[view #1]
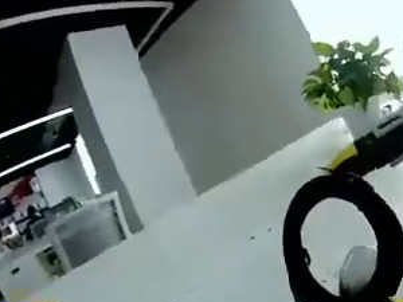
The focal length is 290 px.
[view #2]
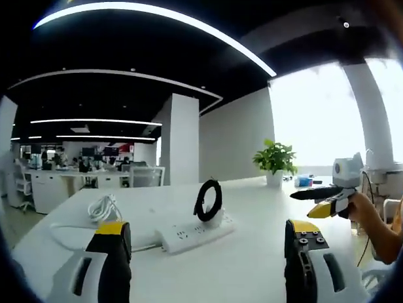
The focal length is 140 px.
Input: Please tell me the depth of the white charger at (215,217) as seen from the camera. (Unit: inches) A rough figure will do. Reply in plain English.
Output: The distance from the camera to the white charger at (215,217) is 11 inches.
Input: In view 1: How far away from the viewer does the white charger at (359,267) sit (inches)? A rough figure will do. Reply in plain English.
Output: The range from the camera to the white charger at (359,267) is 6 inches.
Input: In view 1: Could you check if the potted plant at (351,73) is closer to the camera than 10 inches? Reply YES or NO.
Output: NO
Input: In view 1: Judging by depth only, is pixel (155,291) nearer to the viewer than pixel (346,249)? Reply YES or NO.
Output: NO
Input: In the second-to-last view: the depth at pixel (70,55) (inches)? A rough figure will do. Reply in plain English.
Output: Pixel (70,55) lies at roughly 107 inches from the camera.
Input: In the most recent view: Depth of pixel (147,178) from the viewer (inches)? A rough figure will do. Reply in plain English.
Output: The z-distance from the camera to pixel (147,178) is 62 inches.
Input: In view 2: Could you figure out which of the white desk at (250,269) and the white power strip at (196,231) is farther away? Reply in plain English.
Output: Of the white desk at (250,269) and the white power strip at (196,231), the camera is farther from the white power strip.
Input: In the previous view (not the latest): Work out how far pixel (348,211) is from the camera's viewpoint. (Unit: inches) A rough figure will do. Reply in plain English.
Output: Measured from the camera, pixel (348,211) is 16 inches away.
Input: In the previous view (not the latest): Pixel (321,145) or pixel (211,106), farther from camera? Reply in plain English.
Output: Comparing pixel (321,145) with pixel (211,106), the object at greater depth is pixel (211,106).
